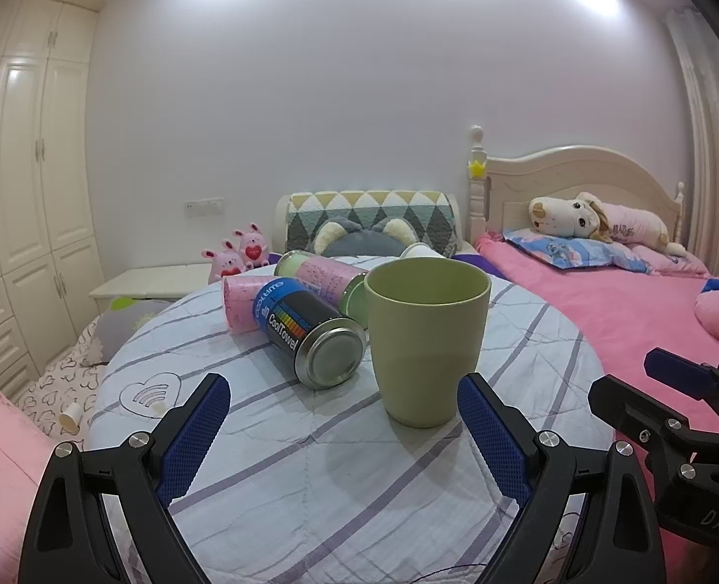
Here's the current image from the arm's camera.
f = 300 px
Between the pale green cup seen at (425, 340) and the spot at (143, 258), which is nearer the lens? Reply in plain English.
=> Between the spot at (143, 258) and the pale green cup seen at (425, 340), the one more in the foreground is the pale green cup seen at (425, 340).
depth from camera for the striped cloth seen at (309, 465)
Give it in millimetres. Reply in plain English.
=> The estimated depth of the striped cloth seen at (309, 465) from the camera is 161 mm.
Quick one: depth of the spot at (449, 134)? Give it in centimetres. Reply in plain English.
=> From the lens, the spot at (449, 134) is about 113.4 cm away.
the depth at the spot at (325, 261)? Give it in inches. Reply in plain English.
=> The spot at (325, 261) lies at roughly 13.4 in from the camera.
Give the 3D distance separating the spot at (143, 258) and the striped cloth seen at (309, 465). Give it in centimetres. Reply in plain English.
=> The Euclidean distance from the spot at (143, 258) to the striped cloth seen at (309, 465) measures 177.7 cm.
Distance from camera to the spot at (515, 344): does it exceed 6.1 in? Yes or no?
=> Yes
